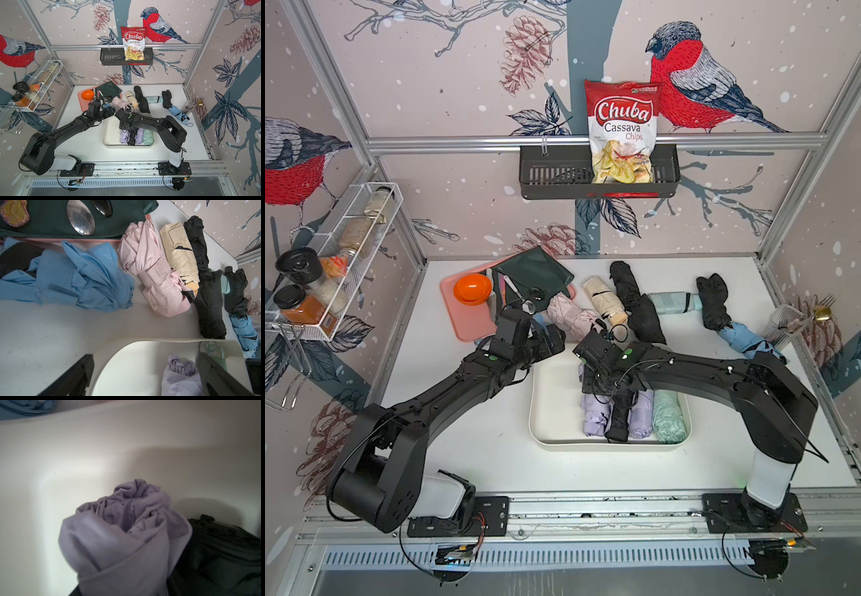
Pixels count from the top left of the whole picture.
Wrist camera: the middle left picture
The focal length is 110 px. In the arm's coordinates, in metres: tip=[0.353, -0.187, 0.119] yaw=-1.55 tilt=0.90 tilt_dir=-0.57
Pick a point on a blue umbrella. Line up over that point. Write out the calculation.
Blue umbrella: pixel (76, 279)
Spot straight below the gripper: (108, 342)
Offset right in the picture: about -0.059 m
Offset up in the picture: about 0.071 m
Picture right, in the arm's axes = (cos(yaw), sin(yaw)) = (cos(-1.55), sin(-1.55)) = (0.021, -1.000)
Picture up, in the arm's axes = (-sin(yaw), cos(yaw)) = (1.000, 0.021)
Move = offset right * picture right + offset up * picture up = -0.059 * (0.021, -1.000) + 0.071 * (1.000, 0.021) = (0.070, 0.060) m
Goal = tip + move = (0.353, -0.187) + (0.070, 0.060) = (0.423, -0.127) m
Distance to move = sqrt(0.070^2 + 0.060^2) = 0.092 m
Lined up already (within 0.02 m)? 0.092 >= 0.02, so no
